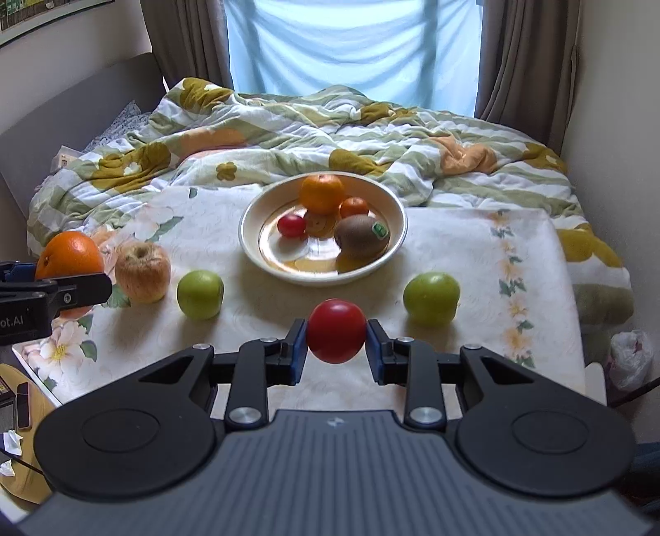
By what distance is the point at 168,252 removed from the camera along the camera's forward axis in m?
0.370

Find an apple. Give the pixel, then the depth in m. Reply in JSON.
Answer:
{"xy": [142, 271], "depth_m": 0.277}

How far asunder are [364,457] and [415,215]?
1.272ft

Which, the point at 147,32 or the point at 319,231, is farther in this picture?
the point at 147,32

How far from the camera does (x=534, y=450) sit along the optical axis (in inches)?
1.53

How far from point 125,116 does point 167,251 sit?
1.280m

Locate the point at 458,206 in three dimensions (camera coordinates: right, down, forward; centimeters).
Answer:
(31.0, -11.6, 71.7)

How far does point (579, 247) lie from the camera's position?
0.455 metres

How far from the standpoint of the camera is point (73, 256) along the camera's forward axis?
11.9cm

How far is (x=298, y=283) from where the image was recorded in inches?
12.00

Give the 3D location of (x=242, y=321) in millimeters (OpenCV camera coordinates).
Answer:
(-92, 69, 295)

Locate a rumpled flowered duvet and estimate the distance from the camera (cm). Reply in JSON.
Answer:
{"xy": [289, 132], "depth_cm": 95.0}

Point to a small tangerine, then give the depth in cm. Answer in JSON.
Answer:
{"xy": [354, 207], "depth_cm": 36.5}

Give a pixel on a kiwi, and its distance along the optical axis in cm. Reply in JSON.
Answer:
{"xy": [361, 237], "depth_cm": 31.5}

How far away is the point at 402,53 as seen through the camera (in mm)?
1216

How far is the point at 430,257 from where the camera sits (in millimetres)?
346

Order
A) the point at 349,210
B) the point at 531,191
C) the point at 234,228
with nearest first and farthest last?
1. the point at 349,210
2. the point at 234,228
3. the point at 531,191

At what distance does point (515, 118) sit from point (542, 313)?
1.239 m

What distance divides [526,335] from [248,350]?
0.944ft

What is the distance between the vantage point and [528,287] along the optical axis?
0.303m

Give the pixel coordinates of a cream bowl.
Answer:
[264, 252]

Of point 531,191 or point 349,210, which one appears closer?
point 349,210

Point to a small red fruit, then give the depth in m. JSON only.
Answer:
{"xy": [336, 336], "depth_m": 0.126}
